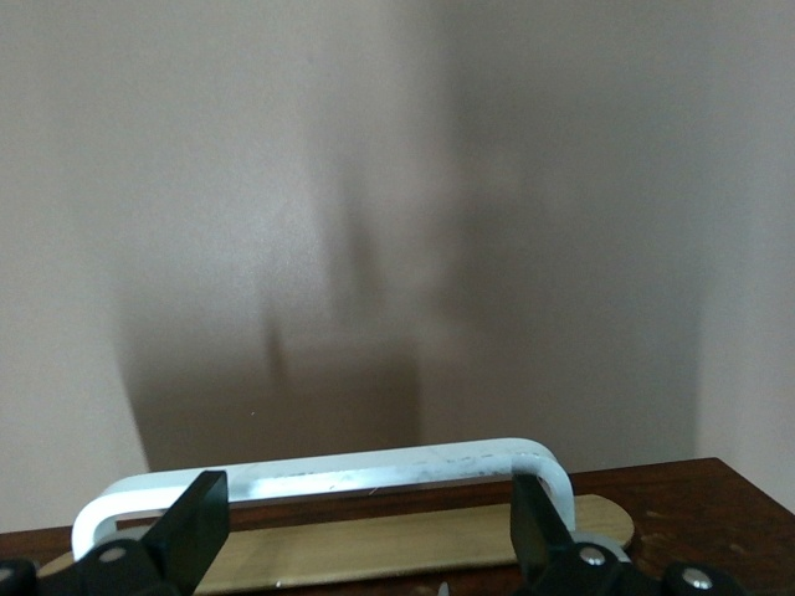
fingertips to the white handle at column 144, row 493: 7.4 centimeters
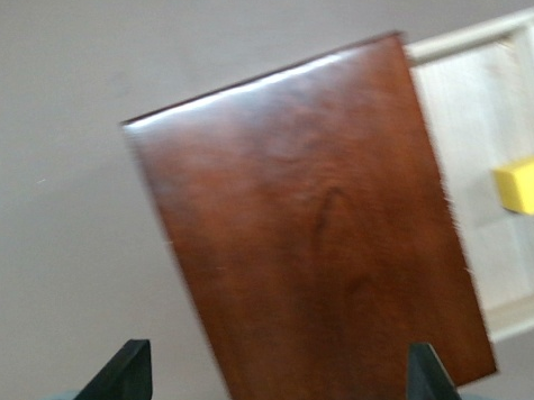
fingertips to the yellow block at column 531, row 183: 38.1 centimeters
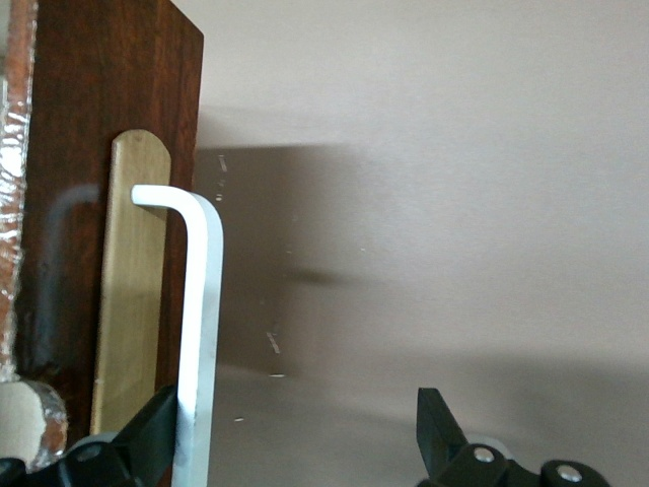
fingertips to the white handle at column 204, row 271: 6.8 centimeters
